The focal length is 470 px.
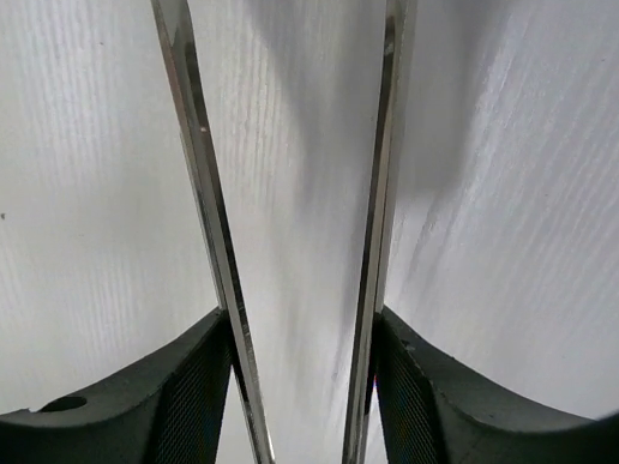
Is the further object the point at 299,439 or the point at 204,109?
the point at 299,439

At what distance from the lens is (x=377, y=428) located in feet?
0.760

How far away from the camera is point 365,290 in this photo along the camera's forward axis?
0.188 meters

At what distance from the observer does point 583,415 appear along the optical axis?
20.4 centimetres

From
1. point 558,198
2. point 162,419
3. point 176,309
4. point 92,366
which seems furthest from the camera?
point 92,366

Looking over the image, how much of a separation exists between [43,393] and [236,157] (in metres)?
0.201

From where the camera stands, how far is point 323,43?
14.2 centimetres

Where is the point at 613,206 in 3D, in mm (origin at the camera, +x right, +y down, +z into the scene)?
(100, -8, 153)

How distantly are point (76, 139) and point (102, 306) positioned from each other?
0.272 feet

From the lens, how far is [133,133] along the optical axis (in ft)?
0.554

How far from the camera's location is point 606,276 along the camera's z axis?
0.167m

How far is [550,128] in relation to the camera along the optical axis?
0.143 meters

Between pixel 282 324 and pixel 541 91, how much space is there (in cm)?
13.3

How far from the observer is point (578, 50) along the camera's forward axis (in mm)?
131

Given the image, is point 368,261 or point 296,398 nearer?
point 368,261

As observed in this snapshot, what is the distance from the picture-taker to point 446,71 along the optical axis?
0.460 ft

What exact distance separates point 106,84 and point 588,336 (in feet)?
0.662

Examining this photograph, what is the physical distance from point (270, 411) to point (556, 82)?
0.194 m

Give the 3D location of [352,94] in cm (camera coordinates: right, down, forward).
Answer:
(1.3, -4.3, 14.9)

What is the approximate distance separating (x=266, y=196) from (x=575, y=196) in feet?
0.343

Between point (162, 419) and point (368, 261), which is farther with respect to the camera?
point (368, 261)

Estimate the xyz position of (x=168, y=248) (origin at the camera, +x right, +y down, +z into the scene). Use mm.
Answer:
(-58, 7, 194)

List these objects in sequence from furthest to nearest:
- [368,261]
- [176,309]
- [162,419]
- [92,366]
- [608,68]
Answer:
[92,366], [176,309], [368,261], [608,68], [162,419]
